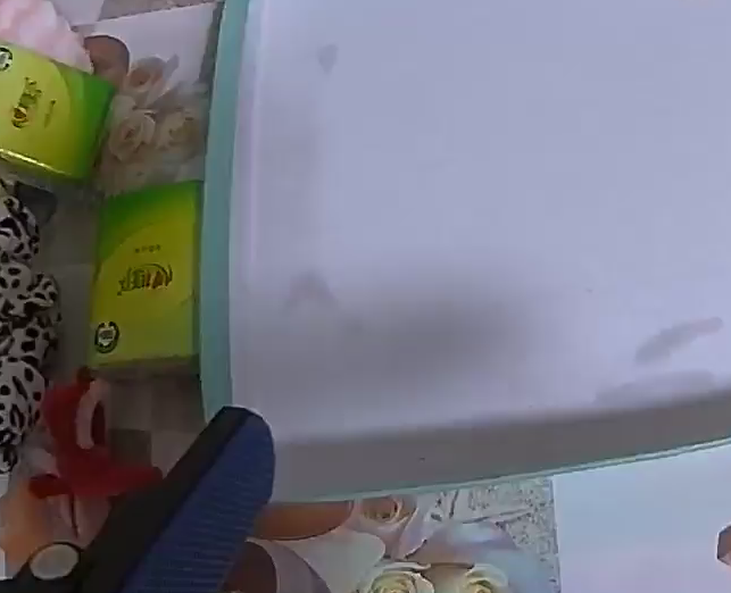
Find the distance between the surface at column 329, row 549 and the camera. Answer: 21.0 cm
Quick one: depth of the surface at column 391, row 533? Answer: 20.8 cm
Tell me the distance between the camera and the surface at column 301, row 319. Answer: 23.2 cm
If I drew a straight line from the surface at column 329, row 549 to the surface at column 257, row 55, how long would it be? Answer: 18.7 cm
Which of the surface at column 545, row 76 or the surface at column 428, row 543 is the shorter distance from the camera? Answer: the surface at column 428, row 543
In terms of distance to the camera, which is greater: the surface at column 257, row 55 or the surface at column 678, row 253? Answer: the surface at column 257, row 55
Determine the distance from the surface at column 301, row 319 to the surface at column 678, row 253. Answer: 12.7 cm
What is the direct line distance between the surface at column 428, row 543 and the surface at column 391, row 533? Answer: 1.1 cm
